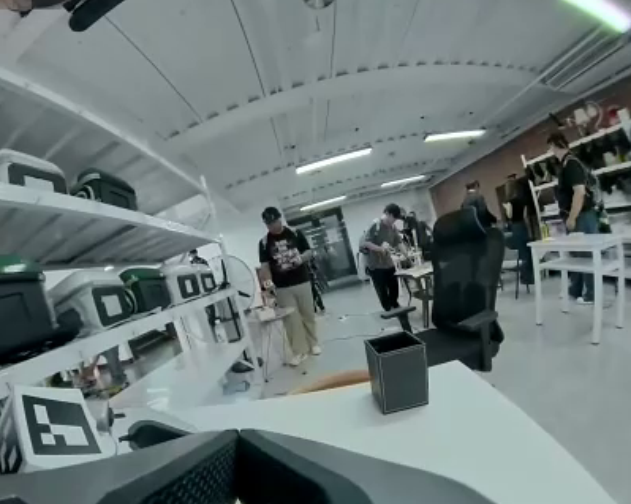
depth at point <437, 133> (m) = 3.61
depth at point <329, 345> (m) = 2.67
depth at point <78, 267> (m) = 0.84
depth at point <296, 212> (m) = 4.97
